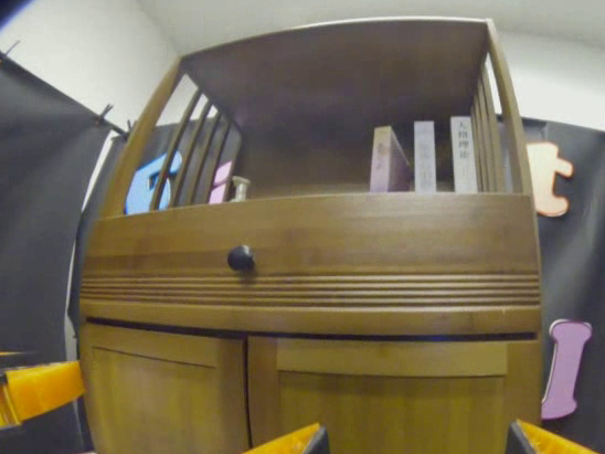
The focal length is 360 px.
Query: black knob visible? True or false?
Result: True
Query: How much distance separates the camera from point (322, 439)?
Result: Around 132 mm
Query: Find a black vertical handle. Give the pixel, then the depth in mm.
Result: The camera can't see the black vertical handle from here.
